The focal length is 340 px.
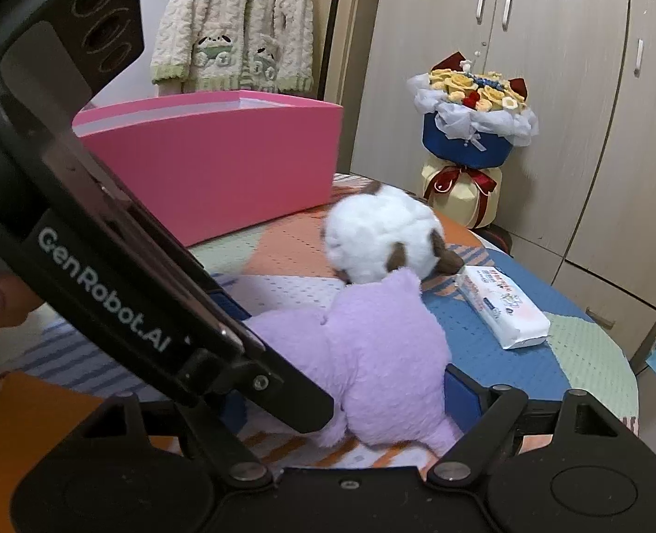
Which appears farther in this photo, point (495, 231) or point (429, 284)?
point (495, 231)

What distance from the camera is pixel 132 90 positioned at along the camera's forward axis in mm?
1259

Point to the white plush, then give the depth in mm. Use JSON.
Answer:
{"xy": [382, 239], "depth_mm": 209}

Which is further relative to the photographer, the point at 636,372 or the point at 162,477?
the point at 636,372

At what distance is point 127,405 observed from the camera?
0.07 m

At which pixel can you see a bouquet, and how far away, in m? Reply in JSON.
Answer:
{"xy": [475, 118], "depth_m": 0.562}

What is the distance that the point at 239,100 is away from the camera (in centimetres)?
44.4

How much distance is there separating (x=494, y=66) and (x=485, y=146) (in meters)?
0.32

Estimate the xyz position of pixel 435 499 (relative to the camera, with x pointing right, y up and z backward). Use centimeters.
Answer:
(1.8, -3.9, -4.6)

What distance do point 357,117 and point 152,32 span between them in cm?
106.1

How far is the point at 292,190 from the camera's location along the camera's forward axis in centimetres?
33.8

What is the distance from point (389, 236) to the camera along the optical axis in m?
0.21

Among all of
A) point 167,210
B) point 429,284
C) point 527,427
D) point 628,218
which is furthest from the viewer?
point 628,218

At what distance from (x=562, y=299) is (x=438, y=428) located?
0.907 ft

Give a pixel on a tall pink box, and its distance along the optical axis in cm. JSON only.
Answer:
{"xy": [214, 160], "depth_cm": 25.7}

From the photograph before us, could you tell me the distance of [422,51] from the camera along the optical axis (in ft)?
2.63

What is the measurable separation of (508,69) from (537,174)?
28.2cm

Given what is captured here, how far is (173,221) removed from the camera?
10.06 inches

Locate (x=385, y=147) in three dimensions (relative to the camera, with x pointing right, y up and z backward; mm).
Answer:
(167, 360, -987)

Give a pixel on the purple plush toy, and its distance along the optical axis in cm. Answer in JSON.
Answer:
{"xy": [382, 346], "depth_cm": 12.3}

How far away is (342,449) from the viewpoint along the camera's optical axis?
5.64 inches
